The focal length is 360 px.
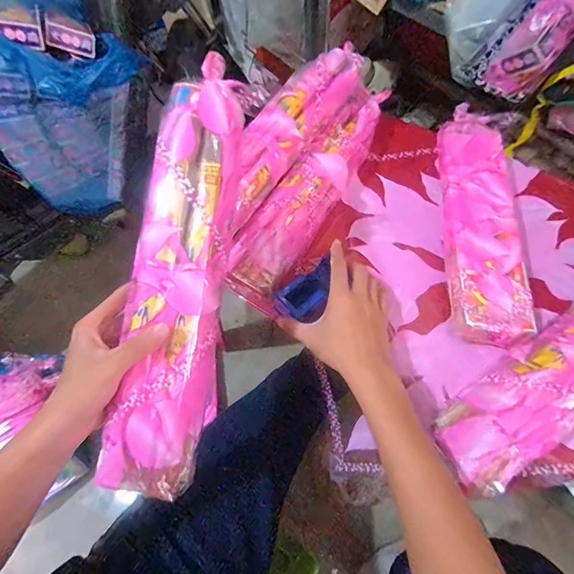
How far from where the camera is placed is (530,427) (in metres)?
0.364

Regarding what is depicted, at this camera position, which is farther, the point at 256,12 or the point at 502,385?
the point at 256,12

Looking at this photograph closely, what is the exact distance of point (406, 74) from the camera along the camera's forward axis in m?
1.154

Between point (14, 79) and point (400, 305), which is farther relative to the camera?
point (14, 79)

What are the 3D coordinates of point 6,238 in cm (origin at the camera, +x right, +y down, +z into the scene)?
(-64.6, -11.1, 82.4)

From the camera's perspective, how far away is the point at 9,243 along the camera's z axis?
833 millimetres

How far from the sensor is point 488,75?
0.637 meters

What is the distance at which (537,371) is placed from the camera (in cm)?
38.7

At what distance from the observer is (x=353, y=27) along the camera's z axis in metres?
1.142

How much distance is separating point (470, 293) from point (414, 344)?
0.095 m

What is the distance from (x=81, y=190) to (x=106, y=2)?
40.9cm

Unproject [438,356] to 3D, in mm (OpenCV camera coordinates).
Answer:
(195, 90, 461)

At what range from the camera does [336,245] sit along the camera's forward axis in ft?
1.558

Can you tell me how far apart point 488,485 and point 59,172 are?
952mm

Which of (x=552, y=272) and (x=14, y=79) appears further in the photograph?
(x=14, y=79)

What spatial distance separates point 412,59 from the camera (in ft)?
3.709

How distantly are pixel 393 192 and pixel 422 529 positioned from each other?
46.6cm

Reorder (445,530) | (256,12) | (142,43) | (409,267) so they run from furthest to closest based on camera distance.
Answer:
(256,12) → (142,43) → (409,267) → (445,530)

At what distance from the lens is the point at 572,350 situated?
15.23 inches

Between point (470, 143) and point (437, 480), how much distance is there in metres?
0.479

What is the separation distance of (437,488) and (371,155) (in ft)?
1.694

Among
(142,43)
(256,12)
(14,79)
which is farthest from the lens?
(256,12)

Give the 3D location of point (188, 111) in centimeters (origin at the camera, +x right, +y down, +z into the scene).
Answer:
(-9.1, -16.2, 33.1)
